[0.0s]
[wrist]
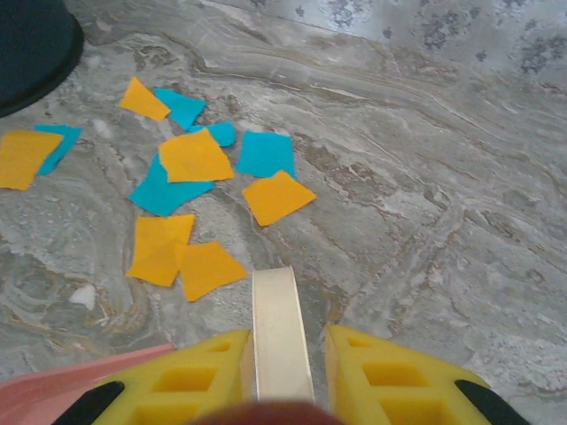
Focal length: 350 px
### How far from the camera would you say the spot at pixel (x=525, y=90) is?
0.409 m

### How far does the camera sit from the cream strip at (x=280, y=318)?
0.099 m

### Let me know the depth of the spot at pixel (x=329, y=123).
0.373 m

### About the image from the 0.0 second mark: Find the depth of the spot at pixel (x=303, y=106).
0.384 m

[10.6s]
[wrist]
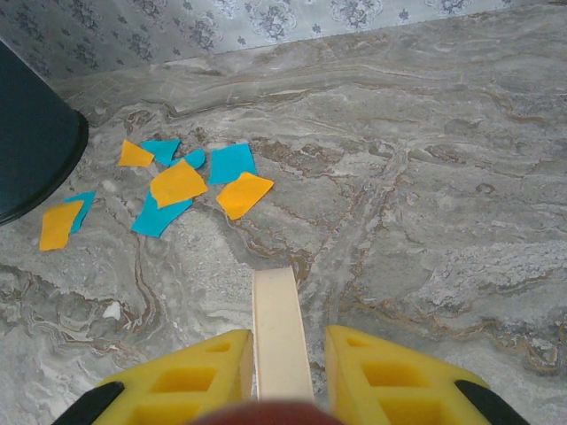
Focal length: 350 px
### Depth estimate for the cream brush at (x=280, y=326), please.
0.153 m

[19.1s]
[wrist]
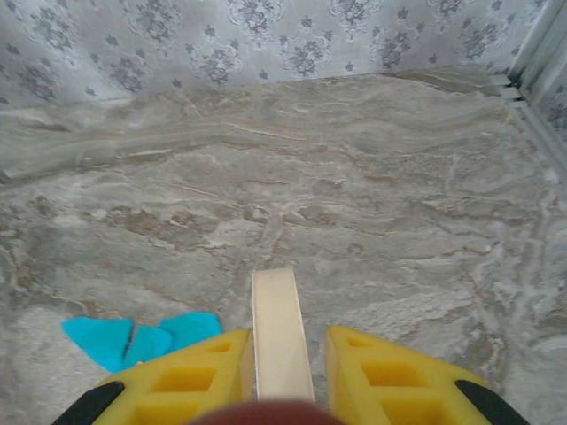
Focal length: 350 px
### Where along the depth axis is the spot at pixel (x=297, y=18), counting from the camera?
0.407 m

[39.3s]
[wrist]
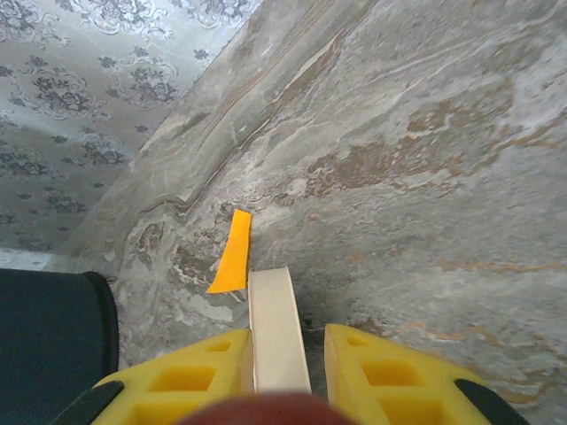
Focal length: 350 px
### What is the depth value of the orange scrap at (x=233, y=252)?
0.261 m

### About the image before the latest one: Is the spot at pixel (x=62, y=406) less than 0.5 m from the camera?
Yep

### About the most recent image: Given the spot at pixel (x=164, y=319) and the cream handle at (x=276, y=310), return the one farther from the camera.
The spot at pixel (x=164, y=319)

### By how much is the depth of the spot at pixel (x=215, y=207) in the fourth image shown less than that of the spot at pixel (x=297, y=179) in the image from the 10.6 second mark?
0.080 m

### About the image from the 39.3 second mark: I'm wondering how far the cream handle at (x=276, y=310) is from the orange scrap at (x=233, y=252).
0.110 m

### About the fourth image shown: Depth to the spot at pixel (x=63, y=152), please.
0.395 m

